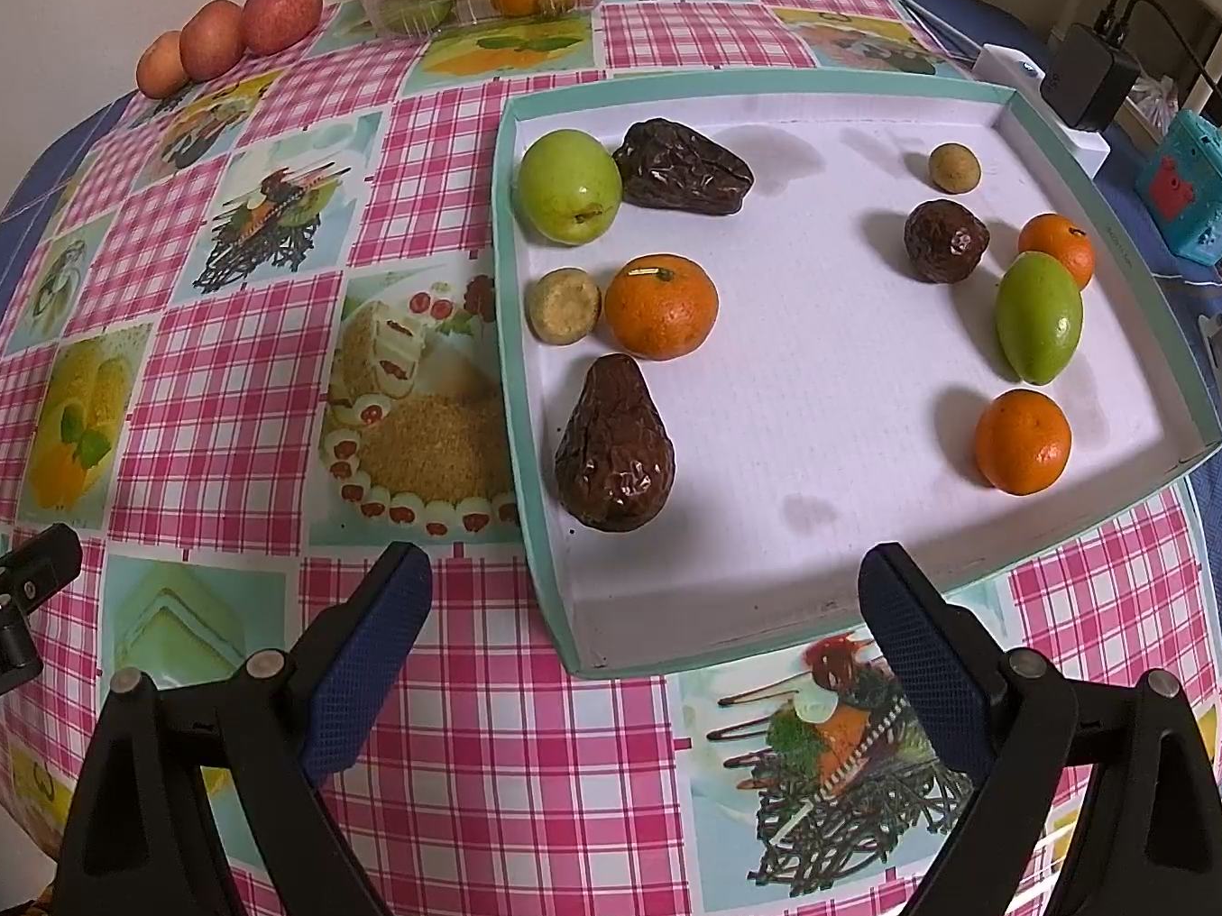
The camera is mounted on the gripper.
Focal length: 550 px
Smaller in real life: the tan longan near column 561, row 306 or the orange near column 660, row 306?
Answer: the tan longan
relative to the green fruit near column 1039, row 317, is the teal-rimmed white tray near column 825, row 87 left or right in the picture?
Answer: left
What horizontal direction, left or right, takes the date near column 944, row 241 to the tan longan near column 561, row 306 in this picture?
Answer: left
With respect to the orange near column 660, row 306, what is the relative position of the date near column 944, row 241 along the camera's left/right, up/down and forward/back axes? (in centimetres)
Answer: right: 11.0 cm, up: 3.1 cm and forward: 1.5 cm
